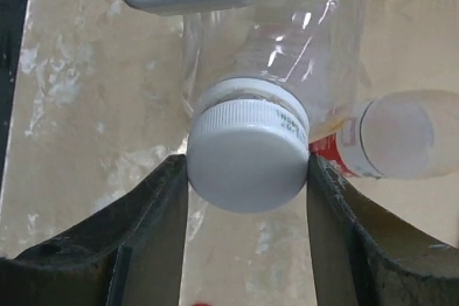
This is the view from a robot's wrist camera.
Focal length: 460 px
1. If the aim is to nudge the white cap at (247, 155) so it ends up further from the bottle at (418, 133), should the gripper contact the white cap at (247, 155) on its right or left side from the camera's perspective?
right
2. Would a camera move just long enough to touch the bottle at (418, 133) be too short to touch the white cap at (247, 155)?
no
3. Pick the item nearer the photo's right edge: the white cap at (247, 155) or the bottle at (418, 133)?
the bottle
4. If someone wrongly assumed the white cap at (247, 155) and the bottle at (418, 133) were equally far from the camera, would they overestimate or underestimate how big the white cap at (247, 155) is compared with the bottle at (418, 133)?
overestimate
